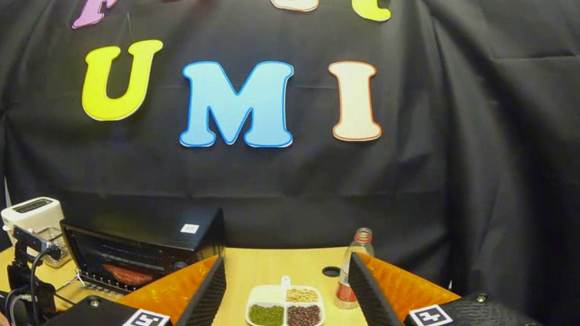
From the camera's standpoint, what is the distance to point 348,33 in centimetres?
72.5

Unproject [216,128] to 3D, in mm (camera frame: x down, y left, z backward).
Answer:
(-115, 215, -691)

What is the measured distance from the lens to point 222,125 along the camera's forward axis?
684 mm

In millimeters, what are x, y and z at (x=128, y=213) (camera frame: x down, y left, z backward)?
(130, 359, -455)

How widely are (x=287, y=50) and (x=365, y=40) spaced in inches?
11.22

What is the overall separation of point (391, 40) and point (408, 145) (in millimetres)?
442

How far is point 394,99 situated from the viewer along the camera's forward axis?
2.455 ft

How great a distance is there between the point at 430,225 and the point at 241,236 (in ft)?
2.11

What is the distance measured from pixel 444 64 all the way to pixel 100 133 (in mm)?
1252

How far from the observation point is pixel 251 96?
690mm

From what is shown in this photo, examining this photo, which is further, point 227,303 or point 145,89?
point 145,89

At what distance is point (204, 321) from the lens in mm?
88

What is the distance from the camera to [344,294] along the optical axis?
1.339 ft

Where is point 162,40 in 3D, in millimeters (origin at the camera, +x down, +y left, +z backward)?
(-454, 418, -636)

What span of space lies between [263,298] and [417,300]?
428 mm

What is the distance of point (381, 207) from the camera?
29.52 inches

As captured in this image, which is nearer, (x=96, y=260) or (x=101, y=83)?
(x=96, y=260)

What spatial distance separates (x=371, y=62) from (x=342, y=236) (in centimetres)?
65.7

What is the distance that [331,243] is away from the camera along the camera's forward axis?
2.404 ft

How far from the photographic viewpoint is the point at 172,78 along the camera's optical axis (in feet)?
2.15

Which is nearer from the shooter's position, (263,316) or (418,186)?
(263,316)
